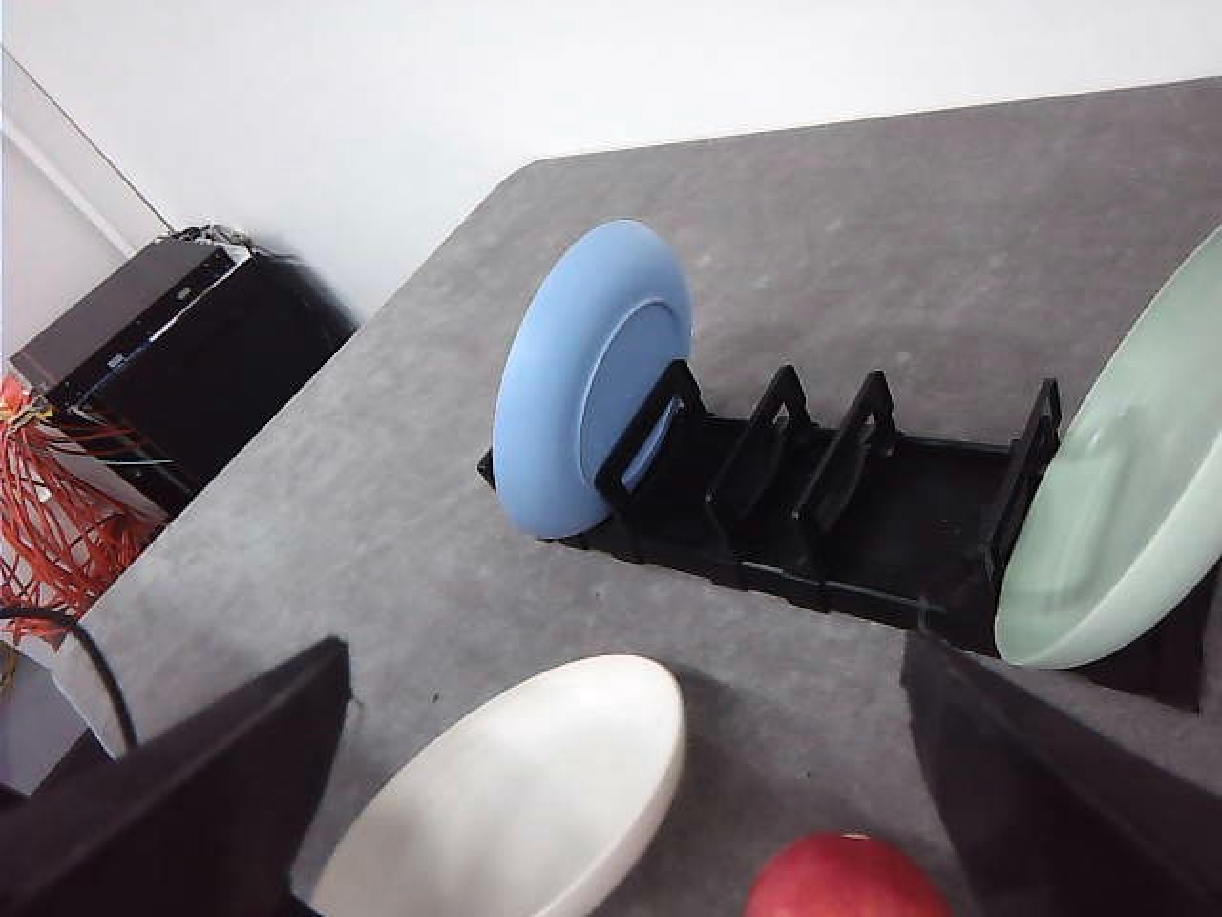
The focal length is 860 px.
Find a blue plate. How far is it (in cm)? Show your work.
Pixel: (608, 316)
Edge pixels: (513, 520), (657, 235)
Size in the image = sqrt((657 - 513)^2 + (520 - 235)^2) = 319 px
Physical size: about 18.3 cm
Distance = focal length * physical size / size in the image = 860 * 18.3 / 319 = 49.3 cm
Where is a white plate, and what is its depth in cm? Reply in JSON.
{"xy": [531, 807], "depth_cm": 43.5}
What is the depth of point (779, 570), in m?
0.464
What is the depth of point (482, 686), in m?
0.539
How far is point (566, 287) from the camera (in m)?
0.440
